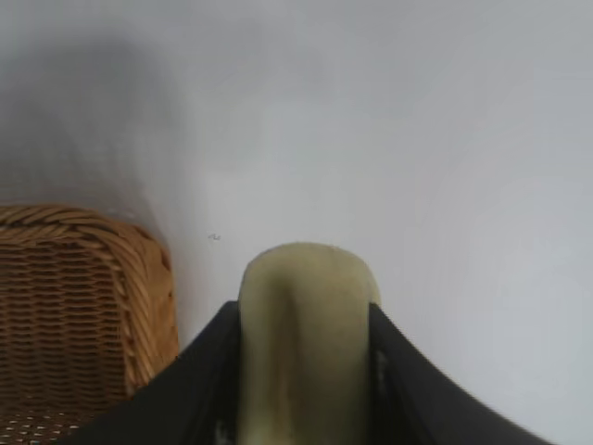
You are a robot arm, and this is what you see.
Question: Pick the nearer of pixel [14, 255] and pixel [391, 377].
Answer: pixel [391, 377]

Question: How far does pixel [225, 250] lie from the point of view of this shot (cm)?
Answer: 29.5

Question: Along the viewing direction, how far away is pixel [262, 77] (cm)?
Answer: 27.0

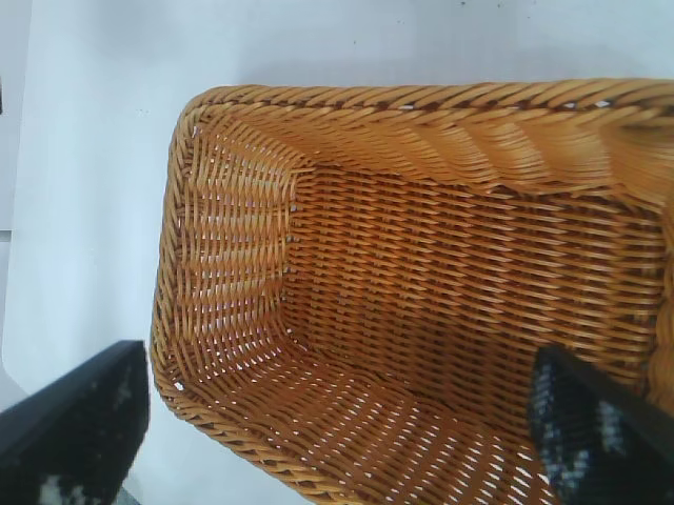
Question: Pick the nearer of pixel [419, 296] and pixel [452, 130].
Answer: pixel [452, 130]

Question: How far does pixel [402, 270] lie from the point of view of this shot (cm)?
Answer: 30.7

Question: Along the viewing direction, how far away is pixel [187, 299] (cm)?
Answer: 31.8

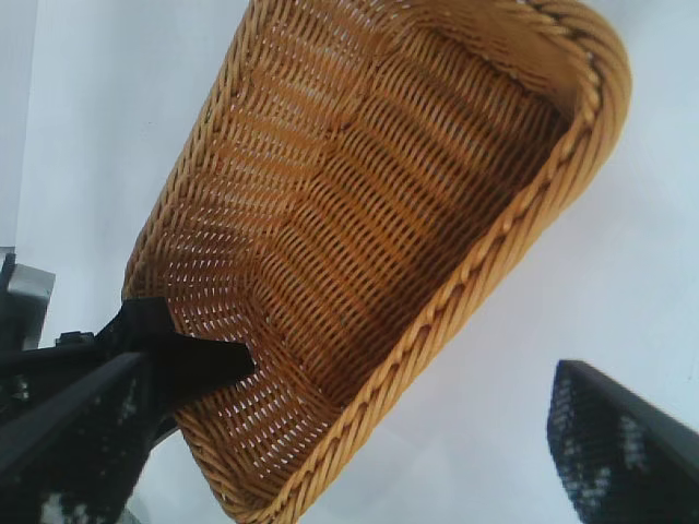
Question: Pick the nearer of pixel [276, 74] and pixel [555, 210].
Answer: pixel [555, 210]

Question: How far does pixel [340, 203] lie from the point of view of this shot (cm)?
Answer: 34.2

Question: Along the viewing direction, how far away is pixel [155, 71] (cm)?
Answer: 46.6

